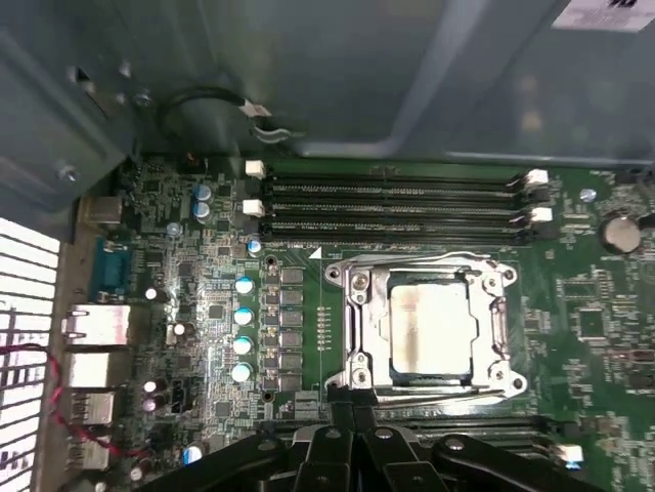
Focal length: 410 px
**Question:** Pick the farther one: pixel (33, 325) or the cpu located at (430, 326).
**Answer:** the cpu located at (430, 326)

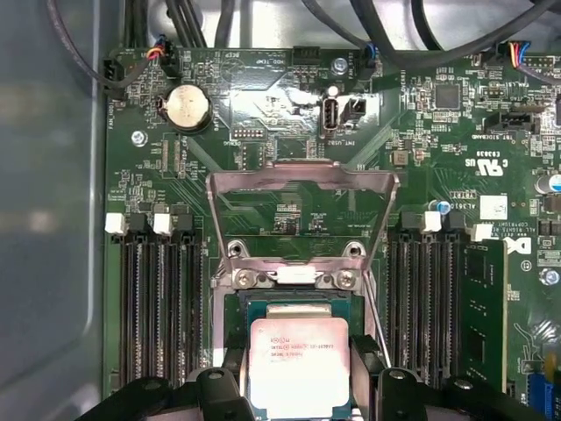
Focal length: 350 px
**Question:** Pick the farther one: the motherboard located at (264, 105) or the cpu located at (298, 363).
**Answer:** the motherboard

